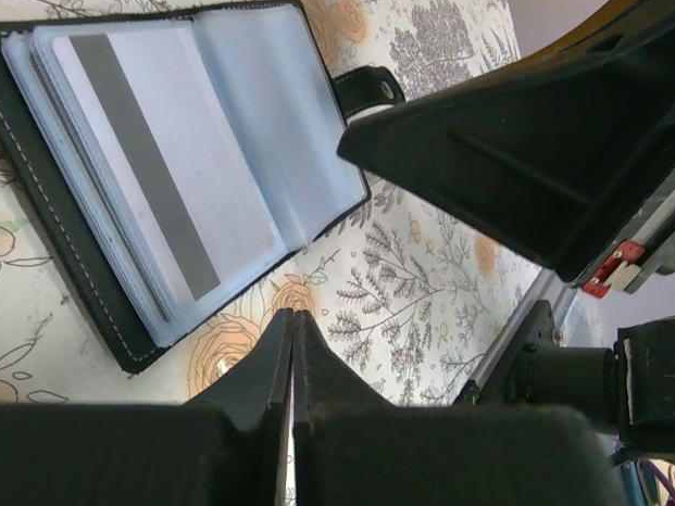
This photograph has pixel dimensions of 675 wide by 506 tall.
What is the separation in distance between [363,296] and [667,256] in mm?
133

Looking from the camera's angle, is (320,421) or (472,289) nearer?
(320,421)

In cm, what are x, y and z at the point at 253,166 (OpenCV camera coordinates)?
(-3.3, -3.3, 18.0)

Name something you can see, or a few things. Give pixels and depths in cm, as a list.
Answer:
- holder (285,114): 19.9 cm

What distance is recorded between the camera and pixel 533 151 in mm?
154

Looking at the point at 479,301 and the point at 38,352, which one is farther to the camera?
the point at 479,301

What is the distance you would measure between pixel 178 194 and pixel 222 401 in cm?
9.3

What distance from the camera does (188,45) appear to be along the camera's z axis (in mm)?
165

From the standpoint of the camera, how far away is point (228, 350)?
6.77 inches

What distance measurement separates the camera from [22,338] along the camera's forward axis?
11.8cm

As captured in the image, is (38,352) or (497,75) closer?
(38,352)

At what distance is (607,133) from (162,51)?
145mm

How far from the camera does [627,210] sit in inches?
5.53

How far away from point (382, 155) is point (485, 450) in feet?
0.444

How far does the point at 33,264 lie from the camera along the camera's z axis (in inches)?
4.83

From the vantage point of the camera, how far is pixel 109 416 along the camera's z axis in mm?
31

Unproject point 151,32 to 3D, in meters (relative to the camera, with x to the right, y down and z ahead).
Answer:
(-0.062, -0.074, 0.152)

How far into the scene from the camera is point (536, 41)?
55.6 centimetres
